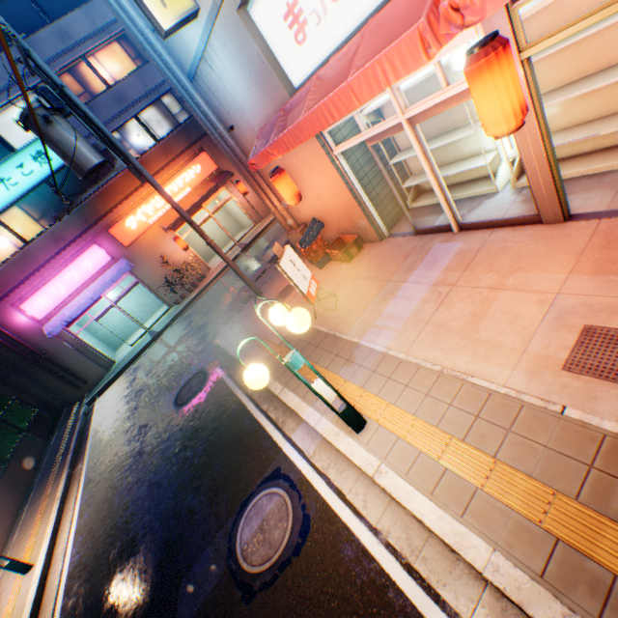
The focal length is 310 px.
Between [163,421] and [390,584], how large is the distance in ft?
25.4

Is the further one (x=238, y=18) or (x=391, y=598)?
(x=238, y=18)

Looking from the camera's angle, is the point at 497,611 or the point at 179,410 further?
the point at 179,410

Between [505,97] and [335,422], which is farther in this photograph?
[335,422]

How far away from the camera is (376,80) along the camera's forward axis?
380 centimetres

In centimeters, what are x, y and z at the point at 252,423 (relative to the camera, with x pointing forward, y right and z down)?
(635, -116, 235)

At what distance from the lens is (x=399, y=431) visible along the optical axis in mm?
3998

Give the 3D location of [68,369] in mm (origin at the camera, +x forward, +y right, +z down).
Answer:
(15773, -12298, 3081)

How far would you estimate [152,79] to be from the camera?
53.5 feet

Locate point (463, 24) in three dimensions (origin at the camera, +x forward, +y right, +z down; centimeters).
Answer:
(285, 143, -263)

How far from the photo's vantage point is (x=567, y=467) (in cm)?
276

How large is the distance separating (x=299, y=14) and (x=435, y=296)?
17.0ft

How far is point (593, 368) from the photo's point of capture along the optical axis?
3172 millimetres

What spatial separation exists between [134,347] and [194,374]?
961 centimetres

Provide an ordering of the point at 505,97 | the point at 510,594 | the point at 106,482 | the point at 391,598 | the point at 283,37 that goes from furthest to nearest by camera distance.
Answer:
the point at 106,482 → the point at 283,37 → the point at 505,97 → the point at 391,598 → the point at 510,594

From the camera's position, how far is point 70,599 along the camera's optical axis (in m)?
6.01

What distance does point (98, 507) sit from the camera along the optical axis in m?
7.79

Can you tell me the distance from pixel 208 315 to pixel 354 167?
30.3ft

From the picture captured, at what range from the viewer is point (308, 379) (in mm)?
5891

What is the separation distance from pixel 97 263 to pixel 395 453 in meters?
17.8

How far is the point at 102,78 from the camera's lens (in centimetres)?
1535

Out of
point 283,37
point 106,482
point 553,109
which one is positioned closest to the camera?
point 553,109

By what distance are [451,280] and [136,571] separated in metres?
7.52
